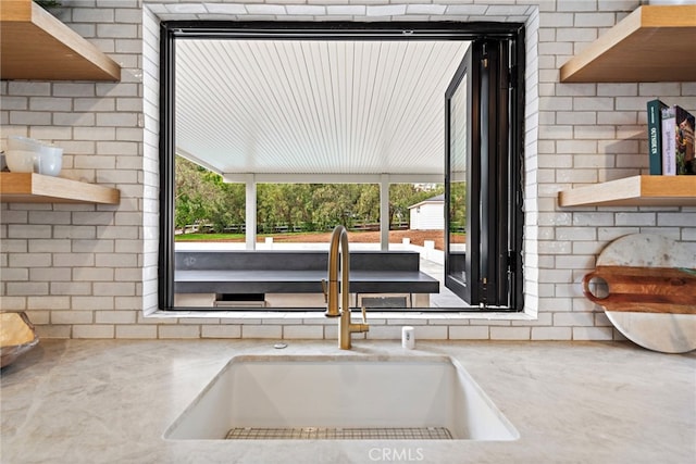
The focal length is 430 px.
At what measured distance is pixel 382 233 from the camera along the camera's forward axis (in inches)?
276

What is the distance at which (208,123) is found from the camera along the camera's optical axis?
13.7 ft

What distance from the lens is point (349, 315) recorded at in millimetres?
1373

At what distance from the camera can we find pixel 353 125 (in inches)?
167

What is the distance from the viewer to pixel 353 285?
315 centimetres

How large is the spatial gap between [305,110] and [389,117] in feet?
2.51

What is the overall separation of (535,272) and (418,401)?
1.99 ft

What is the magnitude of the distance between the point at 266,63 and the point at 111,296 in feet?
5.79

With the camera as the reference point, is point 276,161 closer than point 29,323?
No

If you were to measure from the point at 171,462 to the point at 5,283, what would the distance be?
118 centimetres

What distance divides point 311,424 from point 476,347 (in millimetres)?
578

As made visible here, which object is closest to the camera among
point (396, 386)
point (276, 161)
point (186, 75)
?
point (396, 386)

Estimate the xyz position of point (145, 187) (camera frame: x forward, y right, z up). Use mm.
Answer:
(1503, -705, 155)

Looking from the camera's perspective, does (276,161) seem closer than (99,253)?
No

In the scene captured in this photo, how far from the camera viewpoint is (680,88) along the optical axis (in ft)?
4.81

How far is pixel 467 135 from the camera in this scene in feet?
5.68

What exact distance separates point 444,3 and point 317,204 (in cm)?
762

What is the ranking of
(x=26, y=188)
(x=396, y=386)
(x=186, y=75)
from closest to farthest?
(x=26, y=188) < (x=396, y=386) < (x=186, y=75)

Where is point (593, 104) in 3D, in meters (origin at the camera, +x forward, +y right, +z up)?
(1.48, 0.84, 0.44)

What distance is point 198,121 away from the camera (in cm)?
410

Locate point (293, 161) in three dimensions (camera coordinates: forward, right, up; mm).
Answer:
(6418, -815, 1049)

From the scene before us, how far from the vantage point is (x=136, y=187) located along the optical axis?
1.50 metres
